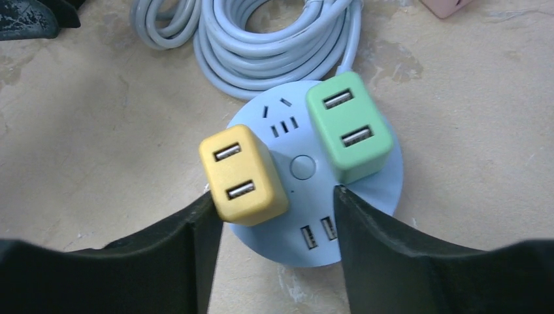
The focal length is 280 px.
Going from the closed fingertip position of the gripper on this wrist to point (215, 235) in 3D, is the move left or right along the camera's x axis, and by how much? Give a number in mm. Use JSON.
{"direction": "left", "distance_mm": 27}

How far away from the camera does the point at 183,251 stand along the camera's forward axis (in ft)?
0.274

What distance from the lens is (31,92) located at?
0.253m

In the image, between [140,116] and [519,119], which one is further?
[140,116]

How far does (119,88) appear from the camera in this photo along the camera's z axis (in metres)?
0.235

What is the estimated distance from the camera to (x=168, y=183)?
0.679 ft

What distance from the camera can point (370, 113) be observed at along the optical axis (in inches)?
4.64

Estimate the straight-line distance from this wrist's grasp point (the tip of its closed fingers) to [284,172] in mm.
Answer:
13

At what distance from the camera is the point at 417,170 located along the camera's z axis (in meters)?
0.177

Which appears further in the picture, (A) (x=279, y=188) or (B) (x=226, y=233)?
(B) (x=226, y=233)

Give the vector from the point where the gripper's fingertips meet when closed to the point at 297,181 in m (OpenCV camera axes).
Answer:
(0.010, -0.004, 0.007)

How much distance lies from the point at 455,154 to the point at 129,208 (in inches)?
8.92

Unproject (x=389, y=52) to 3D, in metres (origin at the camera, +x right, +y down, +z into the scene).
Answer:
(0.075, -0.077, 0.198)

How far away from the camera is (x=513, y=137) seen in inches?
6.71

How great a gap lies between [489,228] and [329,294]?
3.96 inches

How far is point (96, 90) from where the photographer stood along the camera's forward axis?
0.239 meters

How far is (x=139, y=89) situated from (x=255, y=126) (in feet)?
0.408

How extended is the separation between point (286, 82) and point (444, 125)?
0.345ft

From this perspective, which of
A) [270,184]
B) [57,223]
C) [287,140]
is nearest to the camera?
[270,184]

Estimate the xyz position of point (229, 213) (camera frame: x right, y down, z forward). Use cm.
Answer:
(-2.2, 2.1, 11.6)

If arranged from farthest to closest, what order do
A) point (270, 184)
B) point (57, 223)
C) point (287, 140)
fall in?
point (57, 223)
point (287, 140)
point (270, 184)

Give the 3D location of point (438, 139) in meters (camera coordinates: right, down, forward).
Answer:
(0.099, -0.014, 0.179)

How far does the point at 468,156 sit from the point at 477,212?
34 mm

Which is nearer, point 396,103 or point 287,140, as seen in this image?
point 287,140

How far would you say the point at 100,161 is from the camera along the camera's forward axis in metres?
0.223

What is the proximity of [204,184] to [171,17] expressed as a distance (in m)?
0.144

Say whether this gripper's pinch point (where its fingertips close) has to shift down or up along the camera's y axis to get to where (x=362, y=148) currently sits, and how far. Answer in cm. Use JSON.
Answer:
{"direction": "up", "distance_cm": 2.1}
